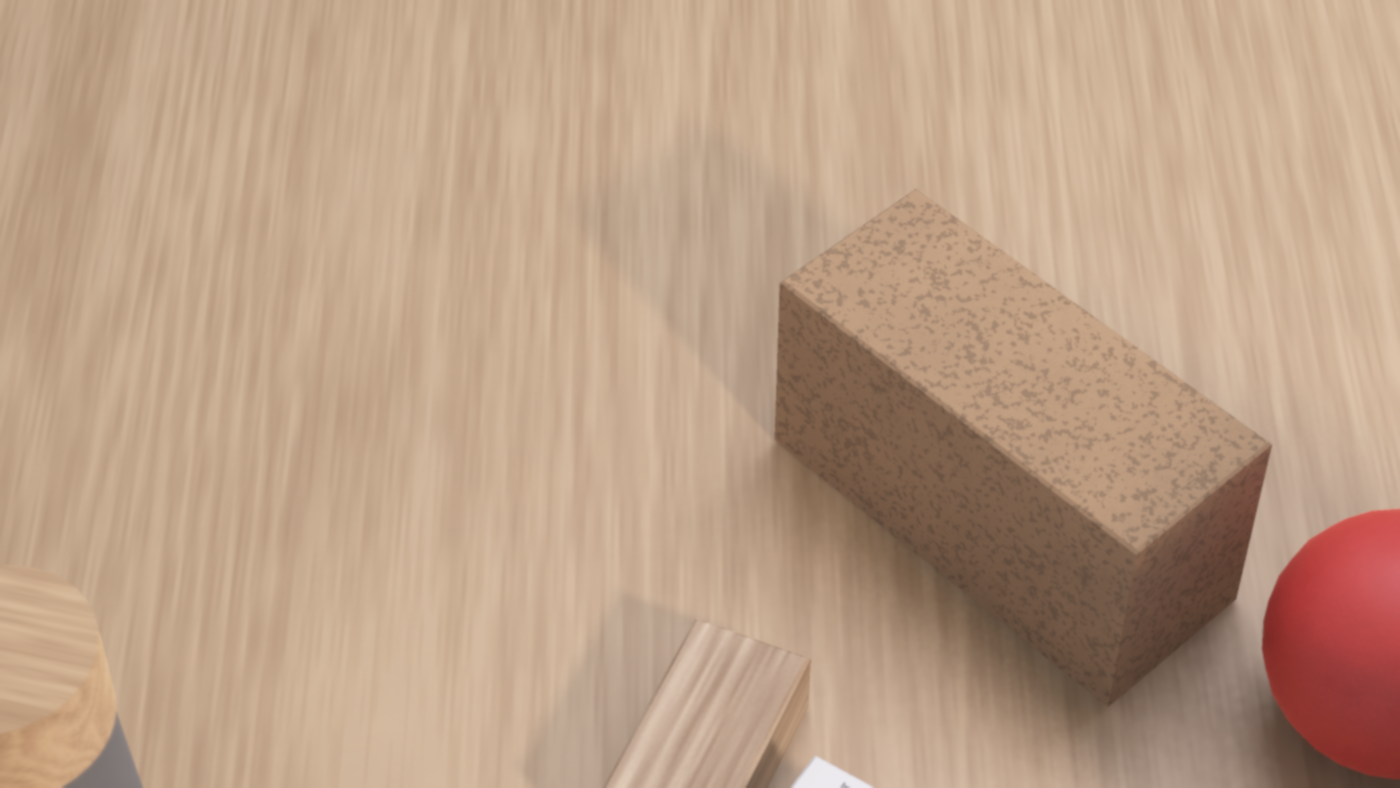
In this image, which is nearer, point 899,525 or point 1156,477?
point 1156,477

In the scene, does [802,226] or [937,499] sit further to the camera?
[802,226]

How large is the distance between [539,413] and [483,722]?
9.7cm

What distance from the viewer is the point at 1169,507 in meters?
0.649

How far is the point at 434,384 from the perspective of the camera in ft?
2.470

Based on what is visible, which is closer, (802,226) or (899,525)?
(899,525)

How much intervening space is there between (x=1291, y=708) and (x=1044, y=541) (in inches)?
2.63

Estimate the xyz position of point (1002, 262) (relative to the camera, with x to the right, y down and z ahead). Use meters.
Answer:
(0.073, -0.032, 0.699)

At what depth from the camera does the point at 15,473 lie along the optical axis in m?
0.733

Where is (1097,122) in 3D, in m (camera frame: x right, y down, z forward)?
(0.112, -0.076, 0.818)

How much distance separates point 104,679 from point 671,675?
0.262 m

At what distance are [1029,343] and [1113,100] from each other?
0.164m

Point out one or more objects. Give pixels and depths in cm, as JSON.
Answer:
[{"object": "box", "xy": [1016, 443], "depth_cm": 66.1}]

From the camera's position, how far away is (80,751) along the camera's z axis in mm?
415

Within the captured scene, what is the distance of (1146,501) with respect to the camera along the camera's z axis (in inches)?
25.60

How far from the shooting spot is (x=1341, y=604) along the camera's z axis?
641mm

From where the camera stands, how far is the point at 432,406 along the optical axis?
2.453 feet

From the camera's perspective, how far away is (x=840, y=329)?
2.250 feet
